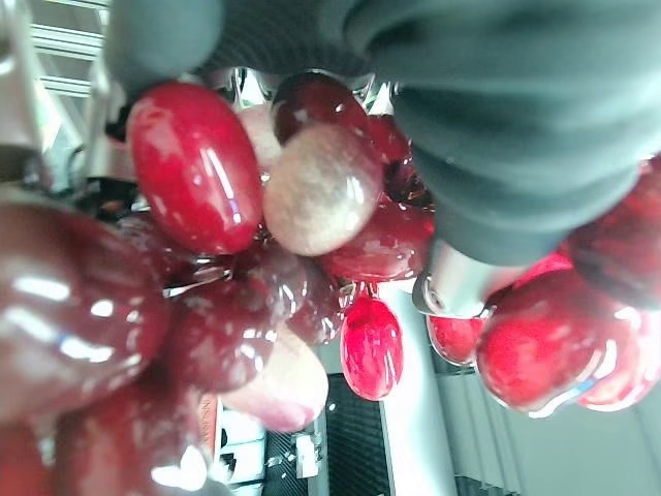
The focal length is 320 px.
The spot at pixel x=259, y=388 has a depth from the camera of 3.3 inches.
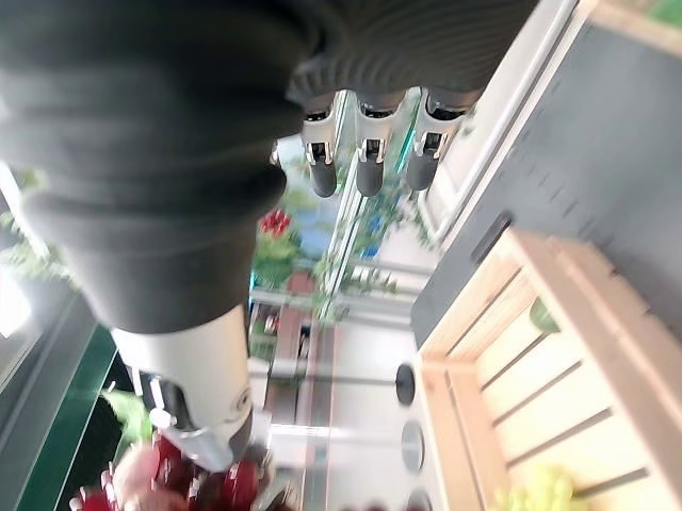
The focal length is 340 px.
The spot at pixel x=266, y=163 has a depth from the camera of 2.6 inches.
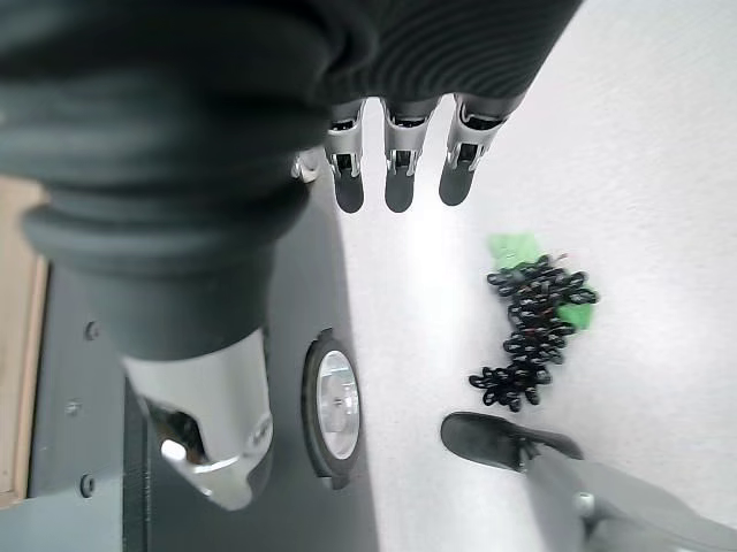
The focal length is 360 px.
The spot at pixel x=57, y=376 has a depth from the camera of 8.5 inches.
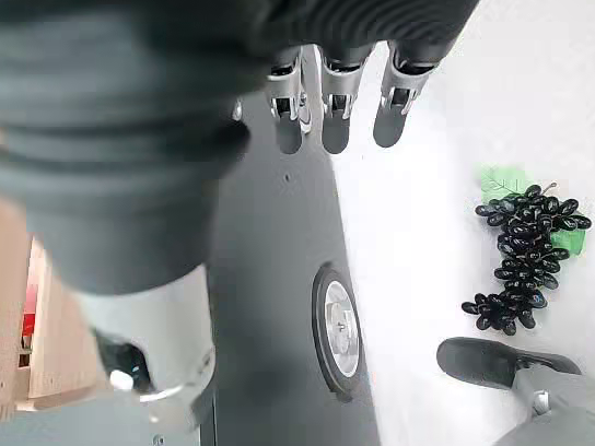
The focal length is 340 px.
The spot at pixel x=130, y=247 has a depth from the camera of 2.3 inches.
